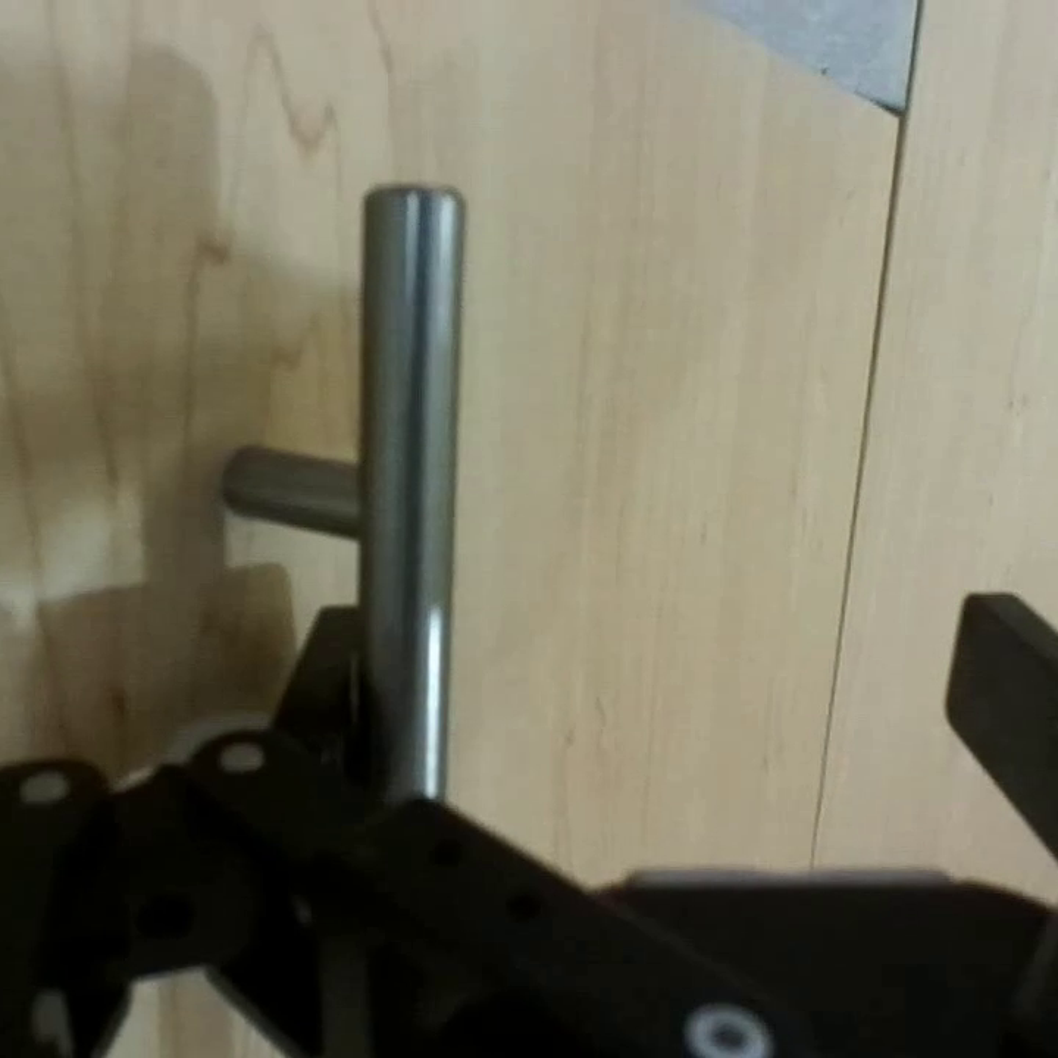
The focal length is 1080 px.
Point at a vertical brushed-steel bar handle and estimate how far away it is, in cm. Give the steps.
Pixel: (416, 215)
Opposite edges: (360, 491), (454, 493)
Span in pixels = √((454 - 360)² + (493 - 491)²) = 94 px
Real span ≈ 1.2 cm
Distance = focal length × real span / span in pixels = 1080 × 1.2 / 94 = 13.8 cm
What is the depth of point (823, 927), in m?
0.091
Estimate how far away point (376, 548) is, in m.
0.134
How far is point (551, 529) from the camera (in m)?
0.304
